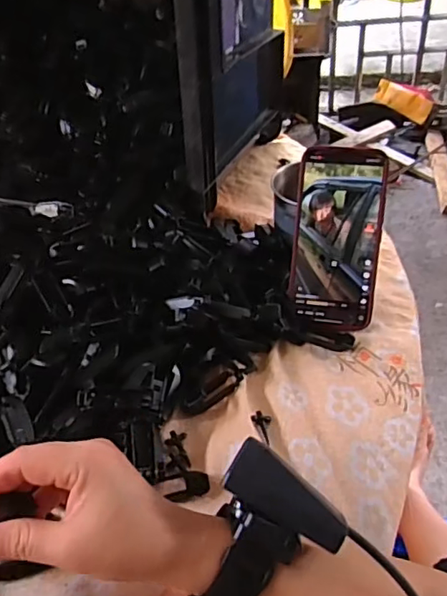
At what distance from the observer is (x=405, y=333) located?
512mm

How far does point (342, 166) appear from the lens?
0.502 metres

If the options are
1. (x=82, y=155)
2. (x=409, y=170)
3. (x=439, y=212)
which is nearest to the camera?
(x=82, y=155)

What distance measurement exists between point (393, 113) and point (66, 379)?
256.2cm

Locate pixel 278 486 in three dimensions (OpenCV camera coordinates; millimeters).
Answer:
(30, 102, 296)

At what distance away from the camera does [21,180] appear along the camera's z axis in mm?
679

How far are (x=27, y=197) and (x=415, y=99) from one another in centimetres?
231.3

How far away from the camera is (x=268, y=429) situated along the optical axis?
44.2 centimetres

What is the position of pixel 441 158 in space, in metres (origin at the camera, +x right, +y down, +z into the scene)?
(0.931, -0.594, 2.372)

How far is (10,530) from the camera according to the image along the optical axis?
28.6cm

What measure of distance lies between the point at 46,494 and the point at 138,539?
0.261 feet

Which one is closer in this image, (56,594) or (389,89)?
(56,594)

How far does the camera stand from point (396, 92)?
2594mm

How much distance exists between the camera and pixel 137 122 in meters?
0.680

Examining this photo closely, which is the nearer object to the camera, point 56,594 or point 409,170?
point 56,594

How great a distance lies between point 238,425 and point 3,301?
213mm

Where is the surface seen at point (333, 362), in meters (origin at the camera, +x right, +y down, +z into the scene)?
(0.098, 0.058, 0.489)

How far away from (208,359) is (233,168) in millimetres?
365

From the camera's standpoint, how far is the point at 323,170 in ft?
1.657

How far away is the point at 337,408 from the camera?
0.444m

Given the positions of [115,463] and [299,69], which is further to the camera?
[299,69]

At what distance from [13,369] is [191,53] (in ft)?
0.989

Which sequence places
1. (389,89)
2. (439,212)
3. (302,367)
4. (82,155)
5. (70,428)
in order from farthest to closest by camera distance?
(389,89)
(439,212)
(82,155)
(302,367)
(70,428)
